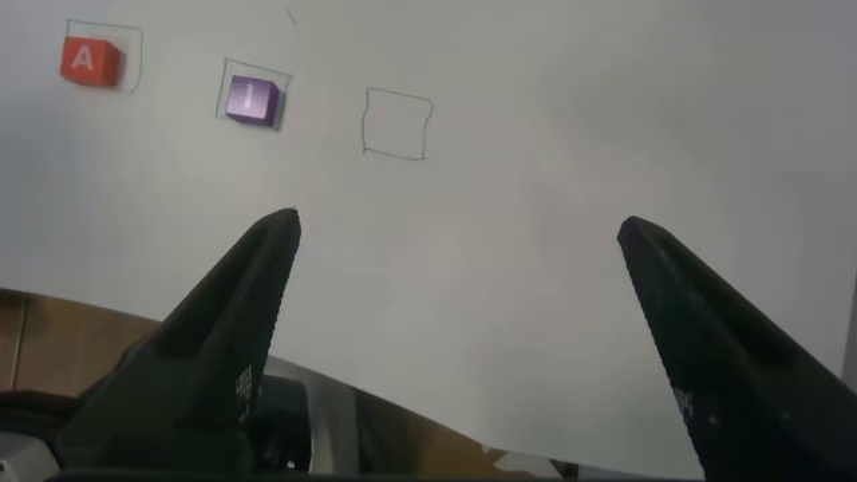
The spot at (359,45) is 0.0 cm above the table.
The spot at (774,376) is 24.8 cm above the table.
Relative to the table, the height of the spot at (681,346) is 22.7 cm.
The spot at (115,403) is 25.4 cm above the table.
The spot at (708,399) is 23.6 cm above the table.
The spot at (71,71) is 1.6 cm above the table.
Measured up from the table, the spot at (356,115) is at 0.0 cm.
